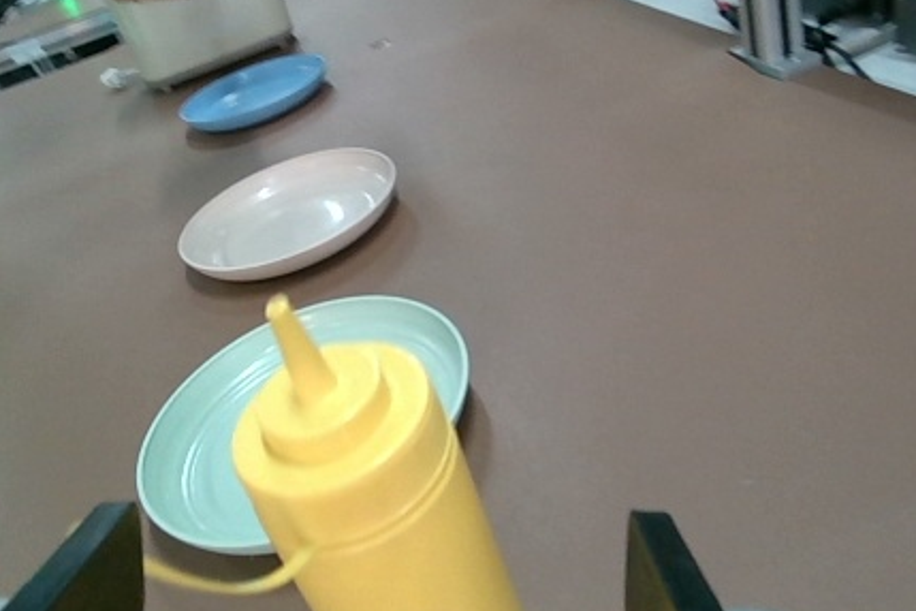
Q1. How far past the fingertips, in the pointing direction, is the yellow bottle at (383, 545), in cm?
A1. 5.8 cm

